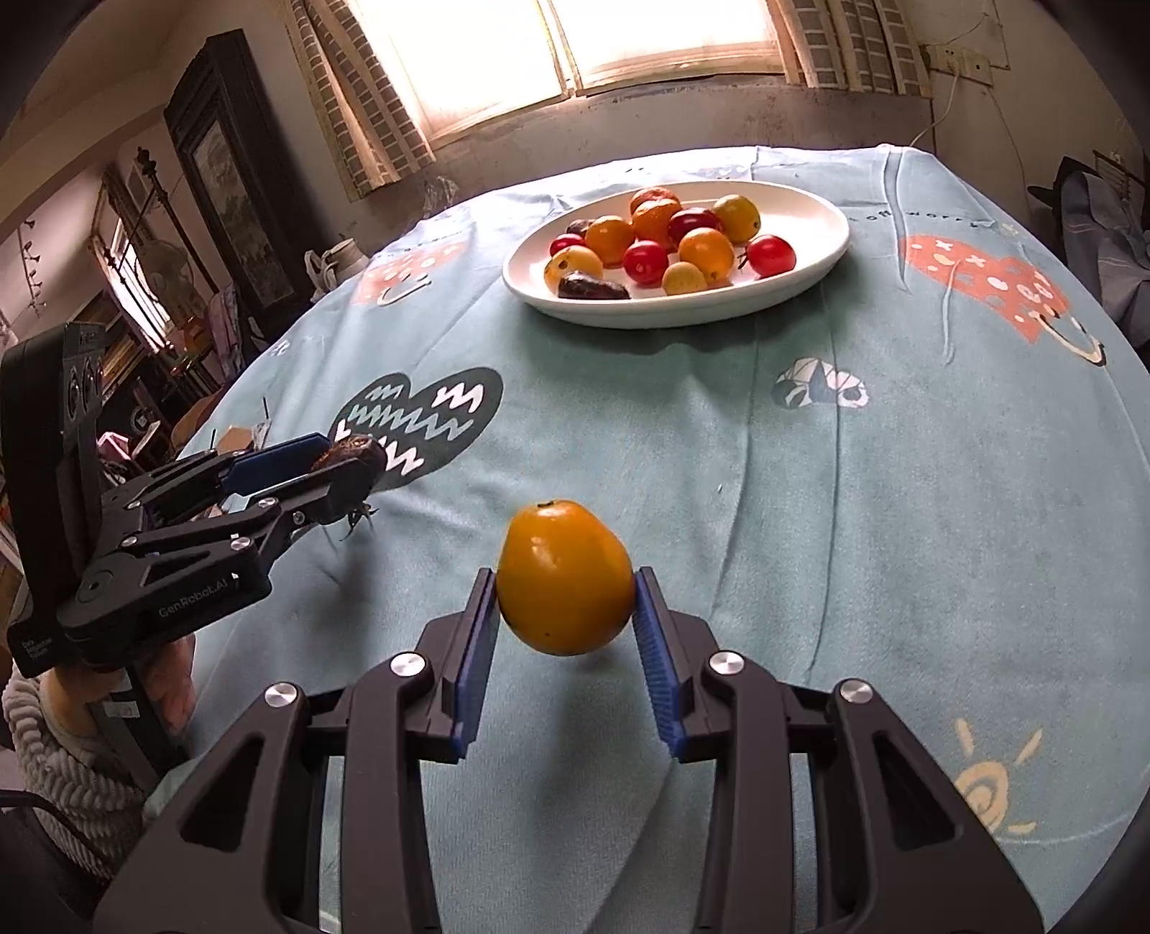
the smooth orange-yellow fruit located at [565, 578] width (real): 3.5 centimetres
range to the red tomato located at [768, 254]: 22.4 centimetres
